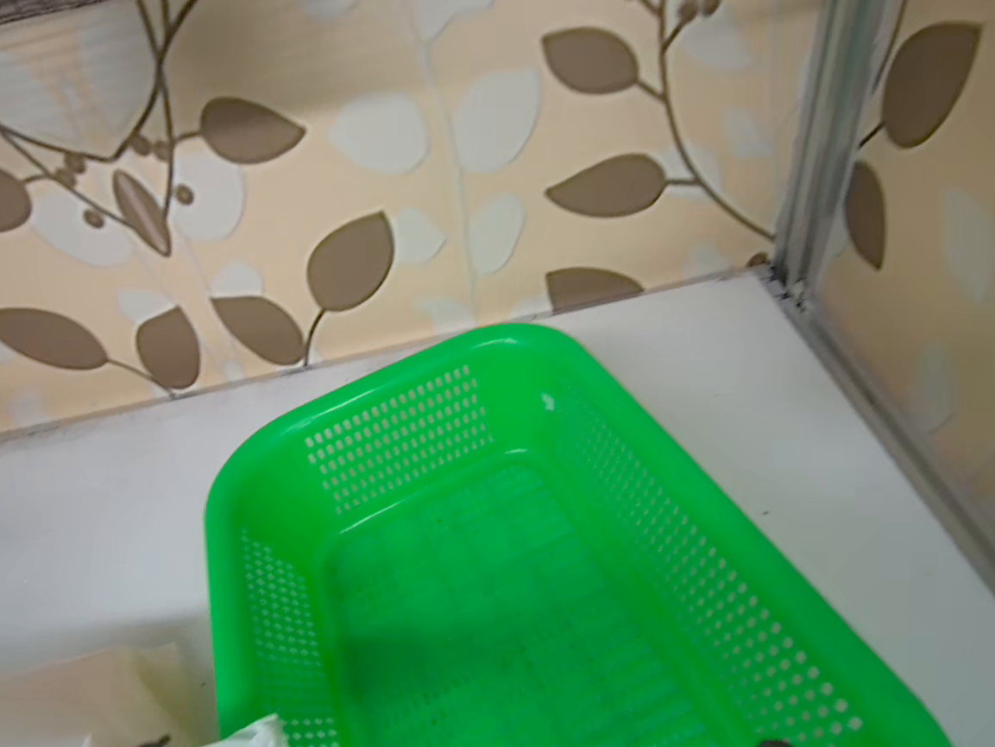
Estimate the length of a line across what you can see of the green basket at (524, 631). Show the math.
True size: about 30.3 cm
Edges: (217, 687), (854, 633)
Apparent size = sqrt((854 - 217)^2 + (687 - 633)^2) = 639 px
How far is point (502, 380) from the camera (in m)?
0.44
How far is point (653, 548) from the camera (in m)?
0.35
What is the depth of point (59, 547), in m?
0.53
